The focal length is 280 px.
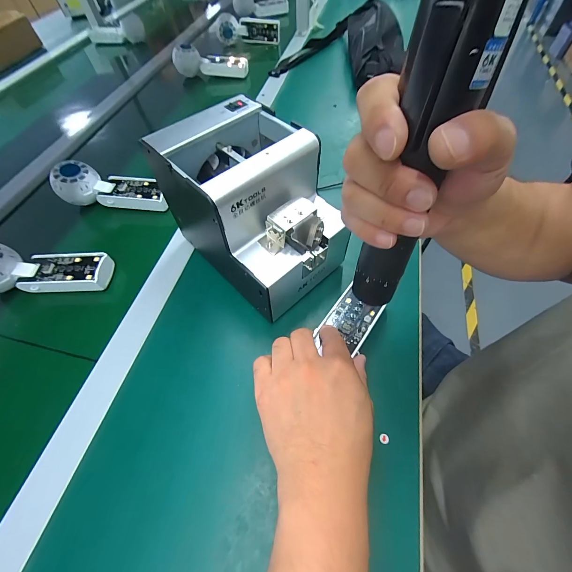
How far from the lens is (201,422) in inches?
10.83

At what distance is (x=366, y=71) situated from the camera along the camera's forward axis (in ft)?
1.892

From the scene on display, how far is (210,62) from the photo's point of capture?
633 mm

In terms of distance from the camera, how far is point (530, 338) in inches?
11.28

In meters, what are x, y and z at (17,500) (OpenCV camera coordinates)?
(-0.242, 0.193, 0.250)

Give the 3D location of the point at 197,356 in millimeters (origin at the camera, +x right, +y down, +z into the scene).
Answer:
(-98, 78, 308)

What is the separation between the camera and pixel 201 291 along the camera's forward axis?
0.347 meters

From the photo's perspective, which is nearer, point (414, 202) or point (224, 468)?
point (414, 202)

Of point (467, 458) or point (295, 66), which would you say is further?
point (295, 66)

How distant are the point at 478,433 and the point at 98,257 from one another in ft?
1.585

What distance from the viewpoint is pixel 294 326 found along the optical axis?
32.4 centimetres

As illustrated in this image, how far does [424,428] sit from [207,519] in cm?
30.1

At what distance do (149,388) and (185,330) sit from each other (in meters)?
0.068

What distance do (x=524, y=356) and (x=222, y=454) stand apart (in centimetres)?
31.2

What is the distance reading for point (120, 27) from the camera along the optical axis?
775mm

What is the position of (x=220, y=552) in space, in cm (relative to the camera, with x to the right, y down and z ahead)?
(-5.2, 20.9, 21.8)

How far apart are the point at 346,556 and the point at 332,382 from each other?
91mm

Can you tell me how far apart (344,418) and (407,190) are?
5.68 inches

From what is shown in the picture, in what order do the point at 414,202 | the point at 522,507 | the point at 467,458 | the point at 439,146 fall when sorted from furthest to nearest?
the point at 467,458, the point at 522,507, the point at 414,202, the point at 439,146

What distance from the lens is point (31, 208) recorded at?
0.563 meters

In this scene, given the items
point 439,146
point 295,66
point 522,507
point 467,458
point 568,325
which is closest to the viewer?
point 439,146

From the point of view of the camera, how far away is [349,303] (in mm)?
302

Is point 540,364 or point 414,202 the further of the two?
point 540,364
